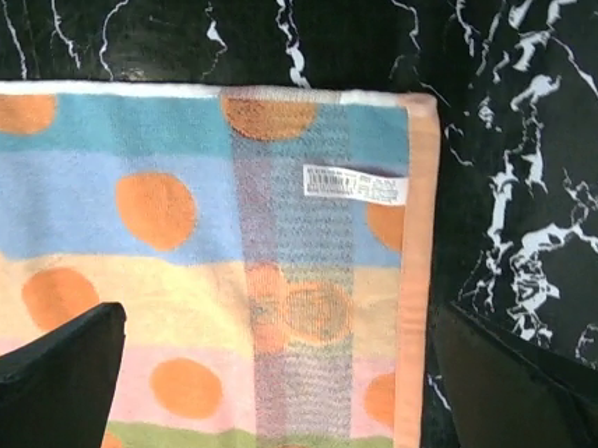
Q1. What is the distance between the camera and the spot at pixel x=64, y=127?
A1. Its depth is about 28 cm.

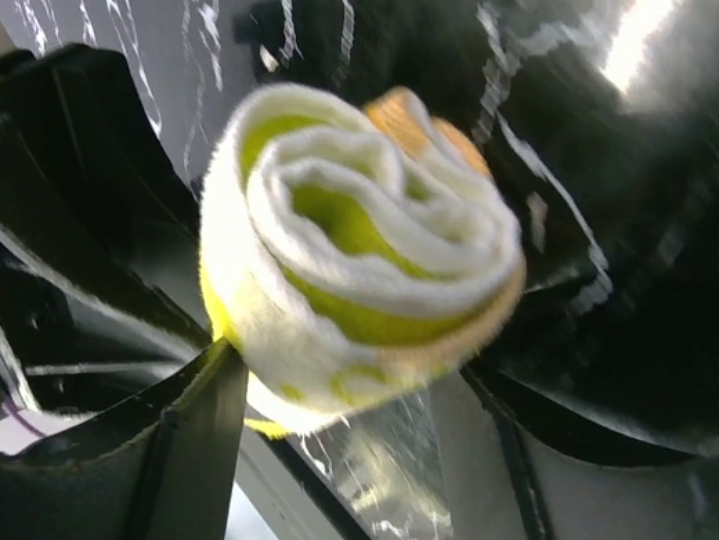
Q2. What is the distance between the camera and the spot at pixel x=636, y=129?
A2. Its depth is about 9 cm.

